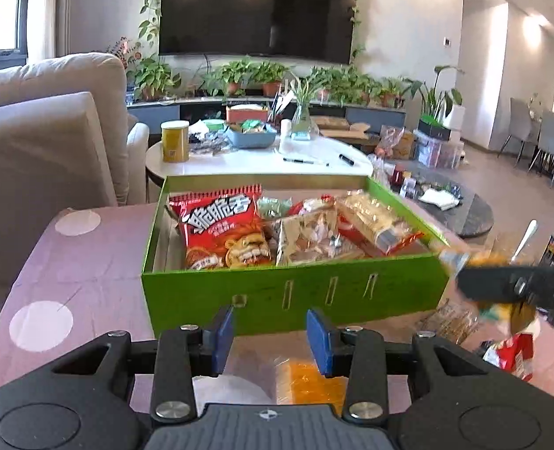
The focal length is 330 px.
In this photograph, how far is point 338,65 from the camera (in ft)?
8.218

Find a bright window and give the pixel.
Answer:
(2, 9)

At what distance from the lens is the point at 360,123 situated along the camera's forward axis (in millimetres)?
2432

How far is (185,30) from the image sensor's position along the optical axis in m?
2.014

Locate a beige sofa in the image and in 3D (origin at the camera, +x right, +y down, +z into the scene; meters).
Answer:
[27,141], at (-0.363, -0.127, 0.368)

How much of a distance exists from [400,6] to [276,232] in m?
3.125

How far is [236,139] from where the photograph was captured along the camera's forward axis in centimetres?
104.4

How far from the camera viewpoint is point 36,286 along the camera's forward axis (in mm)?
271

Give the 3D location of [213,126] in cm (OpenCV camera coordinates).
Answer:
(-23.8, -37.0, 118.6)

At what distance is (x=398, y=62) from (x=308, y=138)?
2100 mm

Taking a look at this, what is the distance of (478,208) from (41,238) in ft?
4.055

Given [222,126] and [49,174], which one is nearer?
[49,174]

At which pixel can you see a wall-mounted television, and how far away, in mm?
(256, 9), 2084 mm

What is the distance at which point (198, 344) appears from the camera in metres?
0.105

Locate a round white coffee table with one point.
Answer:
[224,162]

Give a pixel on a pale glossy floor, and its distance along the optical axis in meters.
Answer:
[509,171], 3.108 meters

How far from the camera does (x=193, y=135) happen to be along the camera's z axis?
3.373 ft

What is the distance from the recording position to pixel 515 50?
287.7 cm

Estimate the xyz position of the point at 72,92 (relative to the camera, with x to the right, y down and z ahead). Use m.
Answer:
(-0.336, -0.224, 0.438)

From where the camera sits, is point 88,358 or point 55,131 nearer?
point 88,358

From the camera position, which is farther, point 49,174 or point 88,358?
point 49,174

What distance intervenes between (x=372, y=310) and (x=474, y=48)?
4.127m
